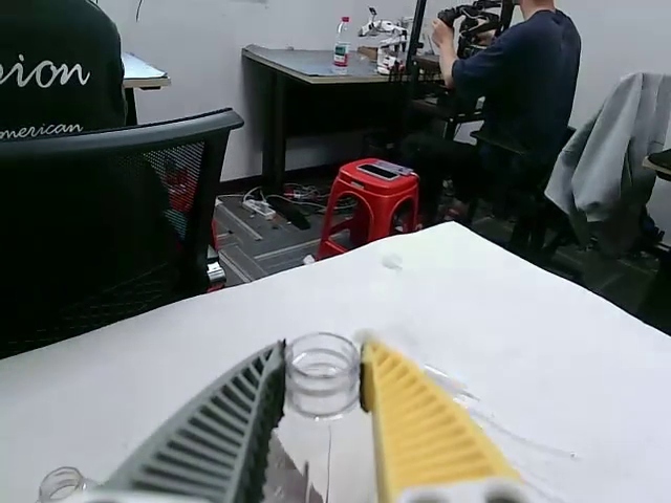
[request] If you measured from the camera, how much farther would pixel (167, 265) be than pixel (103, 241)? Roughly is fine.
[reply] about 5in
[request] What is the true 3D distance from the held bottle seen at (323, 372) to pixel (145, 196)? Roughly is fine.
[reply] about 21in
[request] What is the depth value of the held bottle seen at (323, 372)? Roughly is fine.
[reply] about 5in
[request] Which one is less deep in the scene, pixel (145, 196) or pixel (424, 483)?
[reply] pixel (424, 483)
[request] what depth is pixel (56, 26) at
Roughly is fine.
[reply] about 25in
